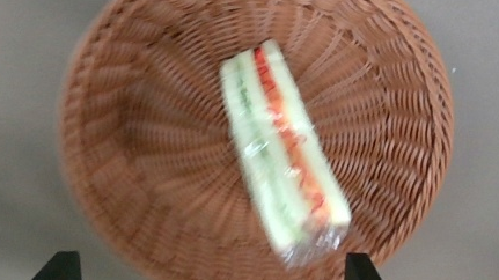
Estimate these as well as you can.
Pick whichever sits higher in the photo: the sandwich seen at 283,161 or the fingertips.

the sandwich seen at 283,161

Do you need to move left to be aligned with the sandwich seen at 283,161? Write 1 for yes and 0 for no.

0

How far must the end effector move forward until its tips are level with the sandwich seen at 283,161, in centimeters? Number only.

12.7

